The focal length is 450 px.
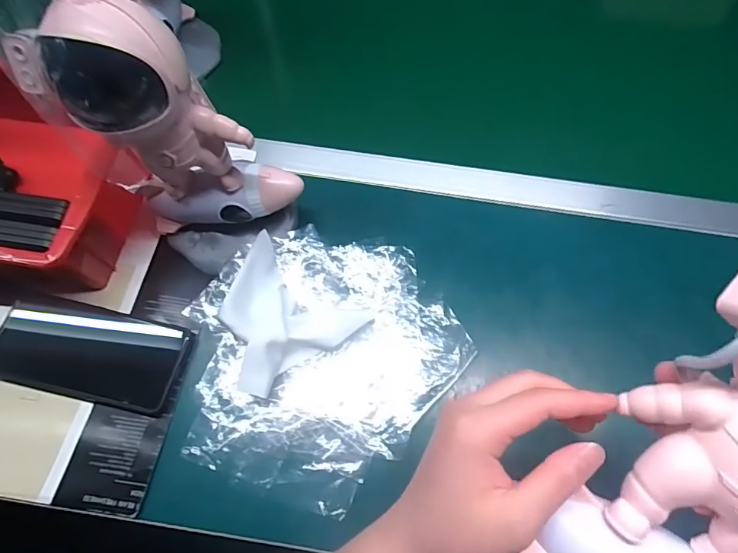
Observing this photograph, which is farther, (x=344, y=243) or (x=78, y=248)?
(x=344, y=243)

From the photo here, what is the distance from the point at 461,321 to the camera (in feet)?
1.393

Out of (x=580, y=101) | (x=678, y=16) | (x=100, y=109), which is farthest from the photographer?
(x=580, y=101)

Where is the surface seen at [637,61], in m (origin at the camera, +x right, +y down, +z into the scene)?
(0.458, -0.366, 0.749)

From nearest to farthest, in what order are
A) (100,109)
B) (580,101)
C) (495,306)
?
(100,109) < (495,306) < (580,101)

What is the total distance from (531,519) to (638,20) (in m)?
0.798

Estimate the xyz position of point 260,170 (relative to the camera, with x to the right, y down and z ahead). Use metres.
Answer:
(-0.093, -0.091, 0.395)

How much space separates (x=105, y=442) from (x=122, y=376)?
0.673 ft

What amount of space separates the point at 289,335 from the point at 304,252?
0.093 meters

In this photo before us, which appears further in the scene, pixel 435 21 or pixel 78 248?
pixel 435 21

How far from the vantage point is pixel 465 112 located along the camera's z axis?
0.840 meters

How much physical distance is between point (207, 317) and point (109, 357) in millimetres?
200

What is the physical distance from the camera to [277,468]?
378 mm

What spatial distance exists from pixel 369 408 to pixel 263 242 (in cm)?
18.1

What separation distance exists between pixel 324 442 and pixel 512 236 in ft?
0.888

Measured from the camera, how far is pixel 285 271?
0.430 meters

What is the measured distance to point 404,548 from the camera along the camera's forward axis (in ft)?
0.774

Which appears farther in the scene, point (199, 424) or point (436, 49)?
point (436, 49)

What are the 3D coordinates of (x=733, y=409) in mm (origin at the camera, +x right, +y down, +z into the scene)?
(165, 61, 197)

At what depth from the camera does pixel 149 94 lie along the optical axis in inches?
11.45

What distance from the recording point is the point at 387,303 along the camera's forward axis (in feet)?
1.407

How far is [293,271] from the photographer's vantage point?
431 mm

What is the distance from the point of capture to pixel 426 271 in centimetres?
44.1
